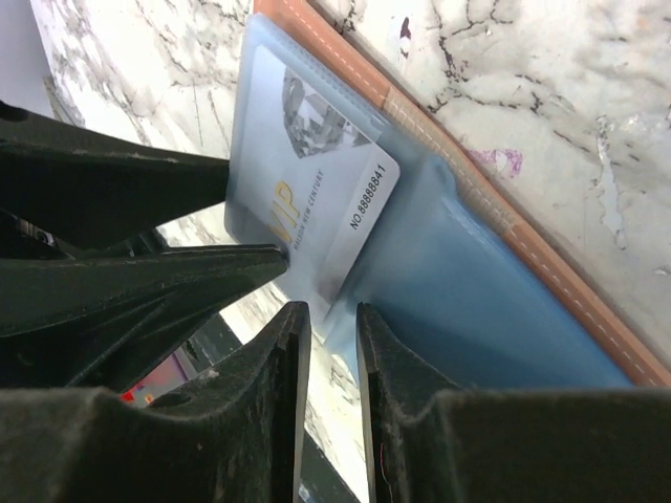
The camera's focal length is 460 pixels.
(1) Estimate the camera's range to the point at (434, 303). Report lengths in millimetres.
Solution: Depth: 118 mm.
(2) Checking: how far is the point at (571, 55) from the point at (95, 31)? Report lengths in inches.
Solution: I get 13.0 in.
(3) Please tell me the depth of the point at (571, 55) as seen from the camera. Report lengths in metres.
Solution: The depth is 0.077 m.
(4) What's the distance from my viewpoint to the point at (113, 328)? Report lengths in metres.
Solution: It's 0.144 m away.
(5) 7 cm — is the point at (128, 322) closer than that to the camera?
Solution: no
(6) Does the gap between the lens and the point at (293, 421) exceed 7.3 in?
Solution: no
